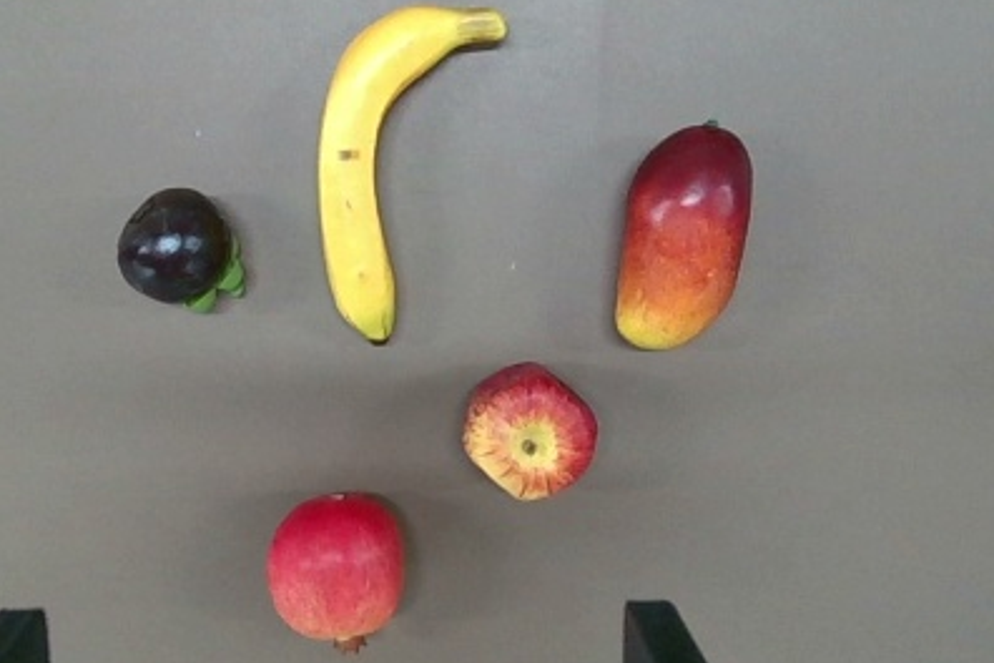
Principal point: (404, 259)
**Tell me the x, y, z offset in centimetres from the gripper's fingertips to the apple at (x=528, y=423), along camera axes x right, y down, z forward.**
7.4, 2.2, 33.9

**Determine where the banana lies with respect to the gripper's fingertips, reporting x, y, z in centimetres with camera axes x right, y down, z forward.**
1.3, -17.7, 34.8

